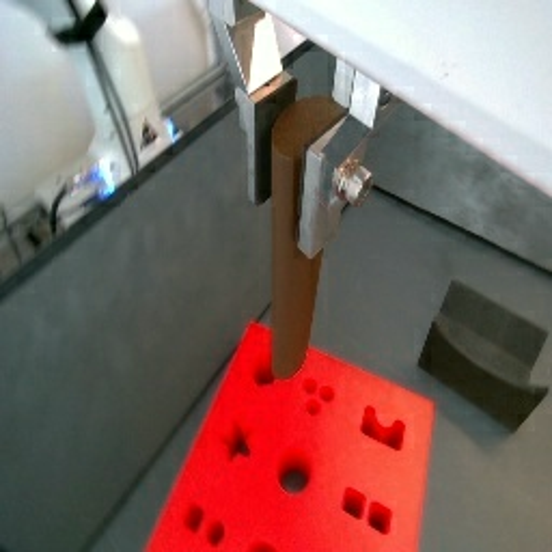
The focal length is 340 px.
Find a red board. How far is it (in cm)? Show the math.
Pixel: (330, 458)
Opposite edges: (200, 436), (419, 531)
Size in pixels = √((419 − 200)² + (531 − 436)²) = 239 px
Physical size ≈ 22.9 cm
Depth = focal length × physical size / size in pixels = 340 × 22.9 / 239 = 32.6 cm
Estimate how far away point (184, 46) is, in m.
1.044
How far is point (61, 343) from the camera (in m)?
0.366
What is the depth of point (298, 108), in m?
0.135
